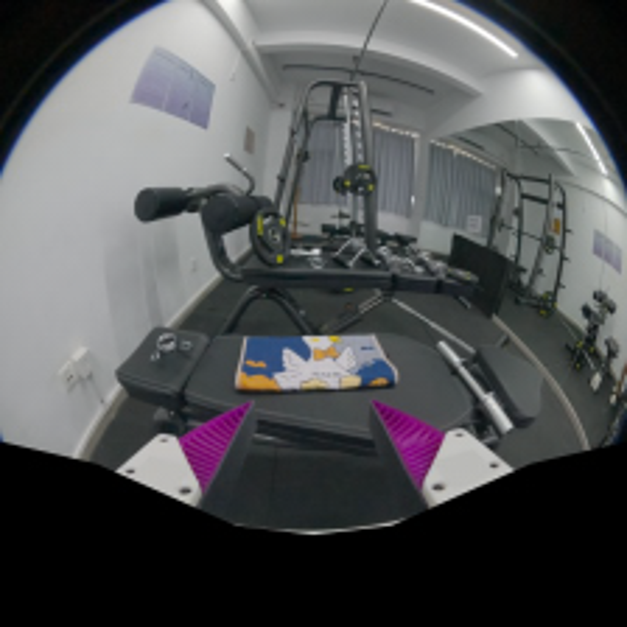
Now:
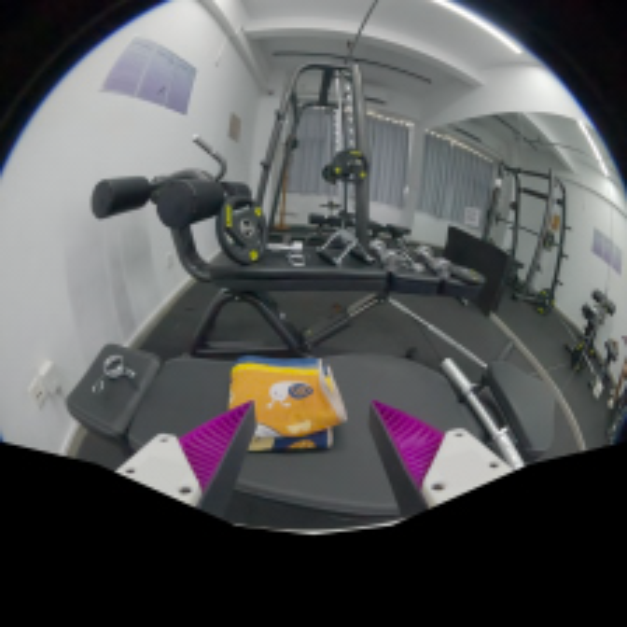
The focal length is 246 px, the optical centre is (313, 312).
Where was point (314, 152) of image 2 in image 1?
[324, 164]
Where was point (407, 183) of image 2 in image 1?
[413, 193]
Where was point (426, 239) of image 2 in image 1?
[433, 247]
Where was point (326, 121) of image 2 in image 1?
[334, 134]
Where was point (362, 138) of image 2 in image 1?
[370, 151]
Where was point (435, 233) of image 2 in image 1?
[441, 241]
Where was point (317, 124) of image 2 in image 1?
[326, 137]
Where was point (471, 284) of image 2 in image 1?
[466, 283]
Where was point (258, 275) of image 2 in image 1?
[284, 275]
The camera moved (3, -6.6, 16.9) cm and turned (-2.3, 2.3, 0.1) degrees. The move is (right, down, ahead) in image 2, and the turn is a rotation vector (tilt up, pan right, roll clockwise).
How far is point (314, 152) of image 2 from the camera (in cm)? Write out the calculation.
Match in image 1: (324, 164)
Lens distortion: too large to triangulate
Depth ≈ 379.9 cm
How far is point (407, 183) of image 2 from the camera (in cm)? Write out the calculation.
Match in image 1: (413, 193)
Lens distortion: too large to triangulate
Depth ≈ 418.6 cm
